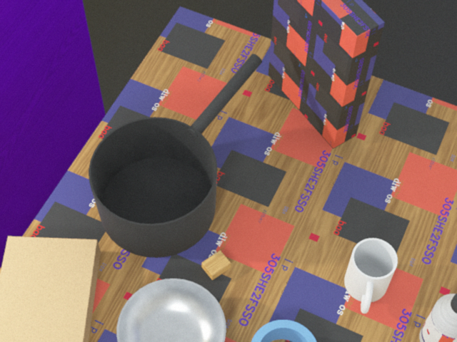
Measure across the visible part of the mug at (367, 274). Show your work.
Real size ≈ 6.4 cm
Edge pixels: (348, 266), (388, 283)
Size in the image = √((388 − 348)² + (283 − 266)²) = 43 px
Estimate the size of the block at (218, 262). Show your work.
Real size ≈ 3.9 cm
Edge pixels: (206, 271), (226, 258)
Size in the image = √((226 − 206)² + (271 − 258)²) = 24 px
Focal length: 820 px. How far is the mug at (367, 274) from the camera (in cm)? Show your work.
Distance = focal length × real size / size in the image = 820 × 6.4 / 43 = 122.0 cm
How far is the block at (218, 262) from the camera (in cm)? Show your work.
Distance = focal length × real size / size in the image = 820 × 3.9 / 24 = 133.2 cm
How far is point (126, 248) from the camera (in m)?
1.311
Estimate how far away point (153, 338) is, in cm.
123.9
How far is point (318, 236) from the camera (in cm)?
133.9
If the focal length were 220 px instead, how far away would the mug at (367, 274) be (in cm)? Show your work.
Distance = focal length × real size / size in the image = 220 × 6.4 / 43 = 32.7 cm
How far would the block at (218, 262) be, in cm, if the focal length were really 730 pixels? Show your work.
Distance = focal length × real size / size in the image = 730 × 3.9 / 24 = 118.6 cm
